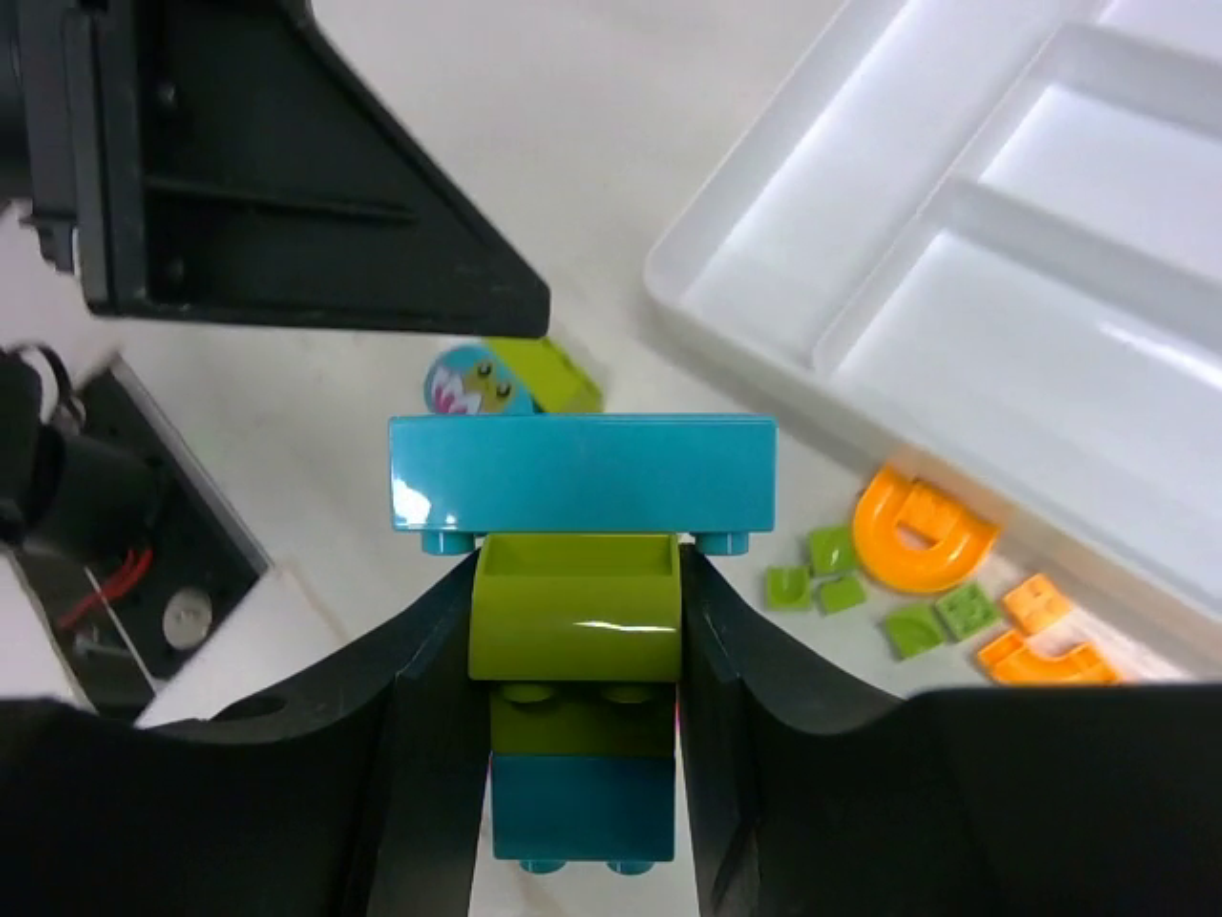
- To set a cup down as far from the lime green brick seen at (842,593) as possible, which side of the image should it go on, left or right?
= left
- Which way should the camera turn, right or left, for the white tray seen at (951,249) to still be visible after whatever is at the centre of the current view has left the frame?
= right
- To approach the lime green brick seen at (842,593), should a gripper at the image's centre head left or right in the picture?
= right
